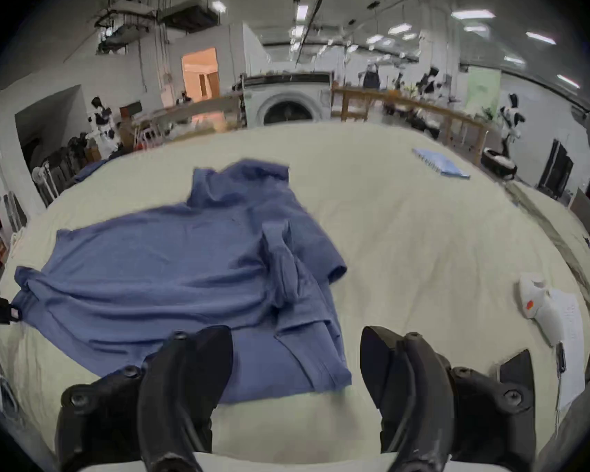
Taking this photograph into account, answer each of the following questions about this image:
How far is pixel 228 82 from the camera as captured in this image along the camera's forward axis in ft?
14.565

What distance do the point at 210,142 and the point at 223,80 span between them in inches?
234.02

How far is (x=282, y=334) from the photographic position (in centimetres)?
16.0

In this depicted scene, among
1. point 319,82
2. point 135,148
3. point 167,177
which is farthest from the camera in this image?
point 135,148

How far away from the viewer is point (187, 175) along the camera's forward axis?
1.400 ft

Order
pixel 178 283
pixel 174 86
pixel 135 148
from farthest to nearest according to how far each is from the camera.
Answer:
pixel 174 86 → pixel 135 148 → pixel 178 283

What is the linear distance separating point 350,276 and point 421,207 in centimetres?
20.5

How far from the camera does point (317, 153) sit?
473 millimetres

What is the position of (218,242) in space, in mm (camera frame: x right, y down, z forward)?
(-102, 8, 250)

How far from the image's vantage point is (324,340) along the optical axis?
0.483ft

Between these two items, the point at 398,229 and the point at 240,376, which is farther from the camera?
the point at 398,229

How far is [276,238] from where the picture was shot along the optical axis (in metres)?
0.203

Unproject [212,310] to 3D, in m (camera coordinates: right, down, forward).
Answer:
(-0.081, 0.073, 0.173)

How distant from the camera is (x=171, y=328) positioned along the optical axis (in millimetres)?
162

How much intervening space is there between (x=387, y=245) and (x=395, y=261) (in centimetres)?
2.7

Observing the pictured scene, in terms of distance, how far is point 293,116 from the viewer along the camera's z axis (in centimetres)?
123.2

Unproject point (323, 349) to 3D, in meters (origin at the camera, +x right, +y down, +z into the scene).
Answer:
(0.023, 0.093, 0.143)

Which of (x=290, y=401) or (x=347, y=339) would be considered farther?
(x=347, y=339)

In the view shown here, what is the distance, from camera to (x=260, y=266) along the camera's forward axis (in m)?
0.207

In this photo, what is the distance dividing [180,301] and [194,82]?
272.87 inches

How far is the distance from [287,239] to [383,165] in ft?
1.132

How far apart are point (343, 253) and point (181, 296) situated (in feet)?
0.629

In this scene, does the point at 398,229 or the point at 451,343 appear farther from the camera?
the point at 398,229
